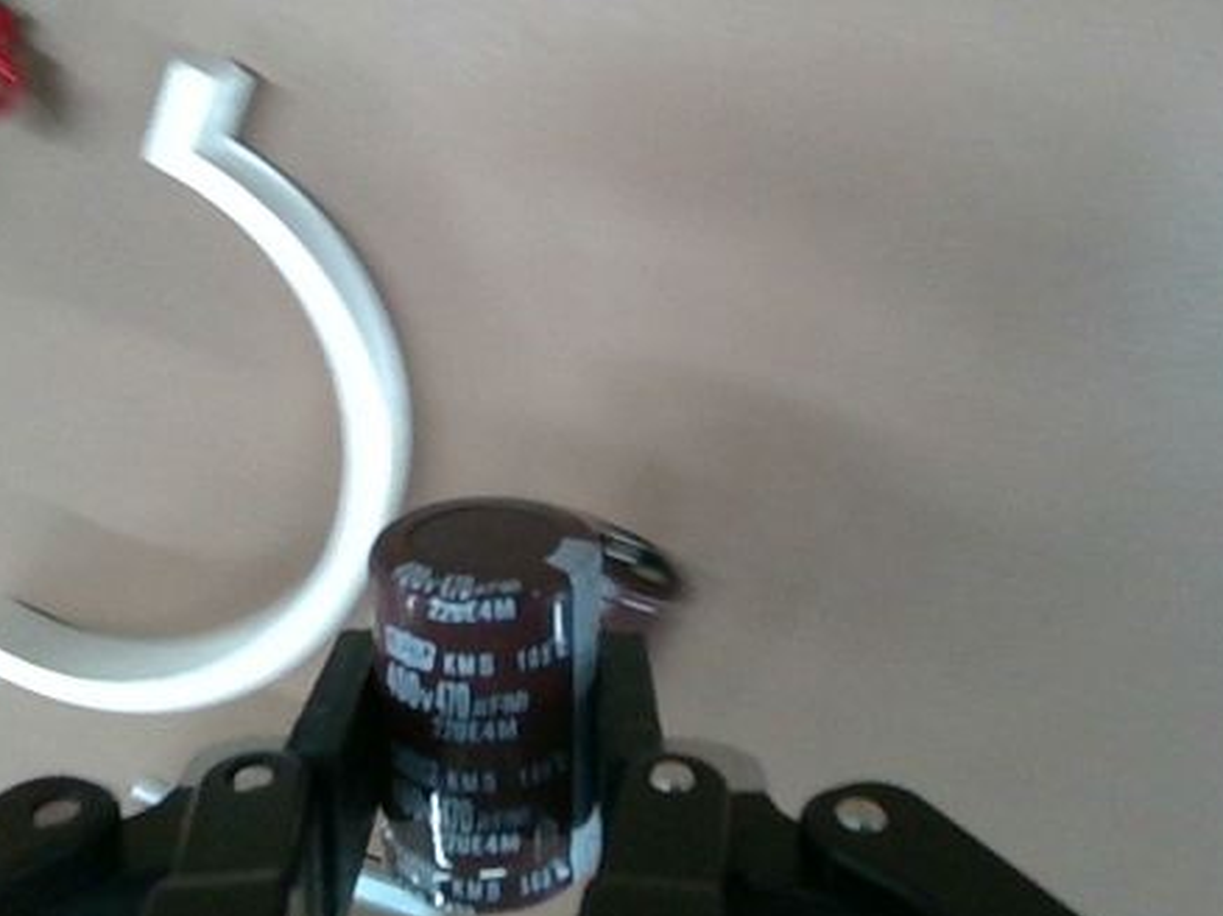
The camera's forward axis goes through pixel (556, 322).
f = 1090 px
Q: Tell me the x, y and z of the white curved bracket as seen from the camera, in centimetres, with x right, y down, z forward.
A: [-15.4, 9.1, 30.3]
Q: Measured from the camera, what are the coordinates of the capacitor along x right, y down, z forward? Please use centimetres.
A: [-0.8, 3.2, 12.9]
